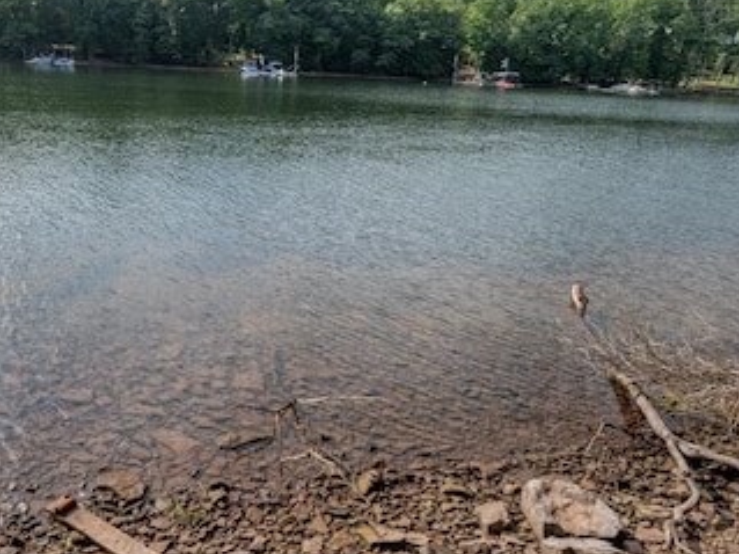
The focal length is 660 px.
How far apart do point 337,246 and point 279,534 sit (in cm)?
994

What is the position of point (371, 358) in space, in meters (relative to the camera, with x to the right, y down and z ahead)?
(-0.03, 1.17, 9.97)

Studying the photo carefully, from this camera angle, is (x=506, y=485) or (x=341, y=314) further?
(x=341, y=314)

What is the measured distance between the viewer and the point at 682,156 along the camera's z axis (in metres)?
35.0

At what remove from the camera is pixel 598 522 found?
640 cm

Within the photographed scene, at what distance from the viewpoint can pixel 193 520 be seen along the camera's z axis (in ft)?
19.9

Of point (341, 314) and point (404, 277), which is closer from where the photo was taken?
point (341, 314)

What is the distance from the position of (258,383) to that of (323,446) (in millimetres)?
1610

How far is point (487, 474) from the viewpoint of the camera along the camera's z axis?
24.5 ft

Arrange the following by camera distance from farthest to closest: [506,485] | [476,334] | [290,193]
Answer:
1. [290,193]
2. [476,334]
3. [506,485]

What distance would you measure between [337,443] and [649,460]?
347cm

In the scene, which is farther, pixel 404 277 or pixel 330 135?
pixel 330 135

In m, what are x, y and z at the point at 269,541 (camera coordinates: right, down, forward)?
(-0.90, 2.30, 5.88)

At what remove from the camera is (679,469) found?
773 centimetres

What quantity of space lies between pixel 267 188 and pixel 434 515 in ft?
50.6

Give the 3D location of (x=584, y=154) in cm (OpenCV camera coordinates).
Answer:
(990, -590, 3347)

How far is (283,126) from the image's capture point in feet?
117

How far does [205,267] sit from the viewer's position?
13.1 meters

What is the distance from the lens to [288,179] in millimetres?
22249

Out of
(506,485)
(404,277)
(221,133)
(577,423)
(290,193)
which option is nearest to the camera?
(506,485)

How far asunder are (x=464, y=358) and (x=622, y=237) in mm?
9908

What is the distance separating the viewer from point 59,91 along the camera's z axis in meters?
43.0

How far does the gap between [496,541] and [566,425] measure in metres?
2.90
